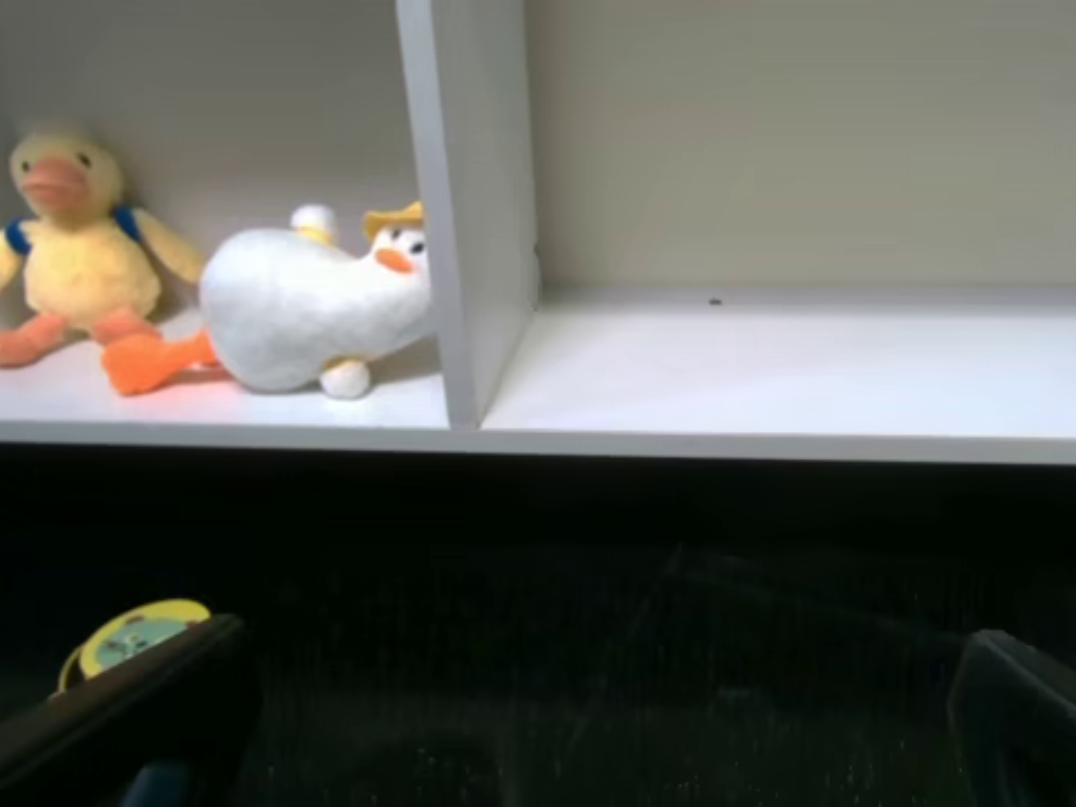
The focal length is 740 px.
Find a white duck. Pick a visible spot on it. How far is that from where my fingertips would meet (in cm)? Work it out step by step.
Where the fingertips would meet: at (608, 636), depth ≈ 9.9 cm
White duck: at (308, 303), depth ≈ 33.3 cm
Ahead = object depth − fingertip depth = 33.3 − 9.9 = 23.4 cm
Right of the fingertips ≈ -13.6 cm
Down from the fingertips ≈ -7.9 cm
Distance = √(ahead² + right² + down²) = √(23.4² + (-13.6)² + (-7.9)²) = 28.2 cm
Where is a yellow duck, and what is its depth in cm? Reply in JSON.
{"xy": [66, 243], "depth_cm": 39.9}
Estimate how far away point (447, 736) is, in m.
0.284
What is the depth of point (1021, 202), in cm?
44.0
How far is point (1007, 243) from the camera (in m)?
0.451
